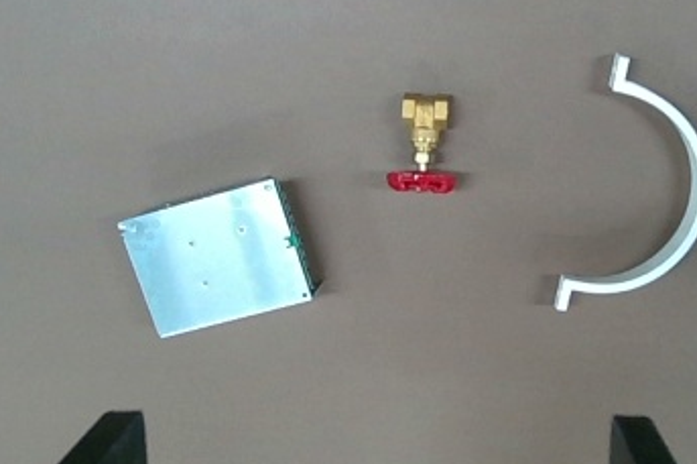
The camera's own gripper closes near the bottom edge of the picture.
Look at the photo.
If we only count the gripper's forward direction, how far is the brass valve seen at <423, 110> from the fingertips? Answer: 428 millimeters
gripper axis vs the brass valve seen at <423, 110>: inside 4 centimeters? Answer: no
